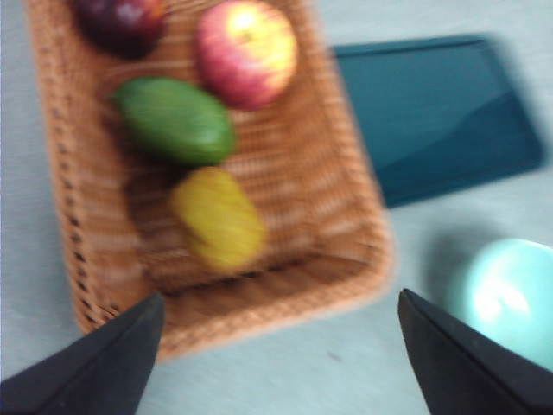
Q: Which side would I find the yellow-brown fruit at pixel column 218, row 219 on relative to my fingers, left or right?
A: Left
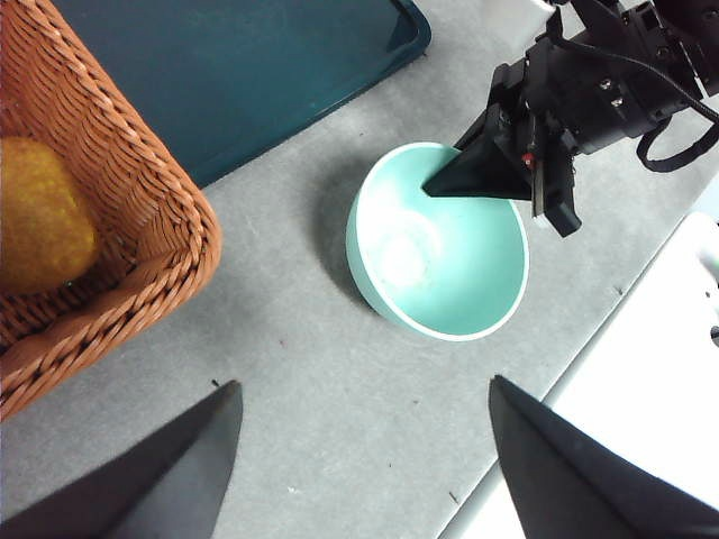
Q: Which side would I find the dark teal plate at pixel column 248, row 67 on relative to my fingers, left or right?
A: Left
